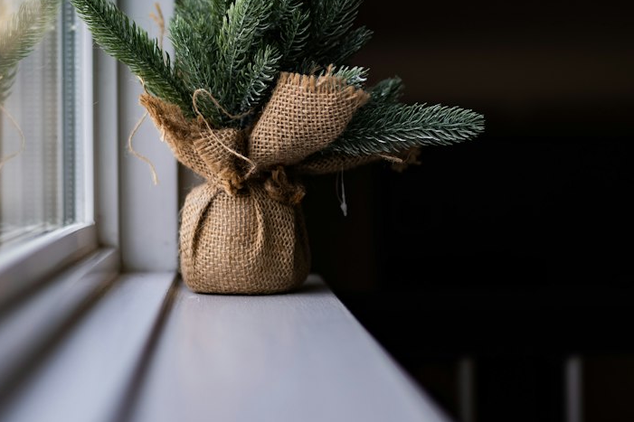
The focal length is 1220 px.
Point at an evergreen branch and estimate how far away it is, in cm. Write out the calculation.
Pixel: (403, 127)
Opposite edges: (325, 149), (482, 118)
Span in the image = √((482 − 325)² + (149 − 118)²) = 160 px
True span ≈ 7.7 cm
Depth = focal length × true span ÷ span in the image = 1220 × 7.7 ÷ 160 = 58.7 cm
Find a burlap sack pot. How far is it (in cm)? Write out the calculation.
Pixel: (254, 184)
Opposite edges: (205, 293), (303, 76)
Span in the image = √((303 − 205)² + (293 − 76)²) = 238 px
True span ≈ 11.7 cm
Depth = focal length × true span ÷ span in the image = 1220 × 11.7 ÷ 238 = 60.0 cm
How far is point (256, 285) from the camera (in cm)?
60.2
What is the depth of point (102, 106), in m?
0.684
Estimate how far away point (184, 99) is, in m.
0.583
